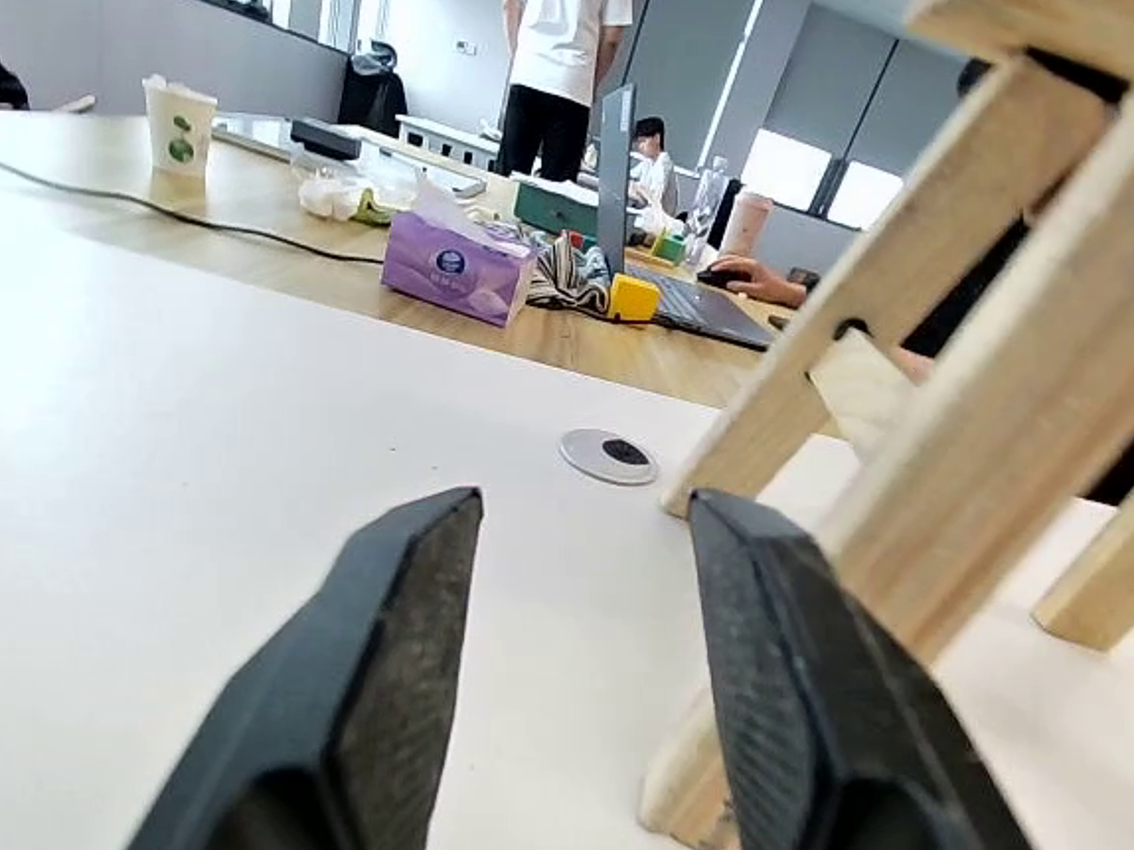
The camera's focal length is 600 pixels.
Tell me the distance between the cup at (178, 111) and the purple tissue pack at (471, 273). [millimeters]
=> 386 mm.
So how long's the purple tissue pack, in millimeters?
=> 121 mm.
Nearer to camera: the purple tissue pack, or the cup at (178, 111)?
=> The purple tissue pack.
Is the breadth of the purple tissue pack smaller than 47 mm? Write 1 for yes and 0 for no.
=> 0
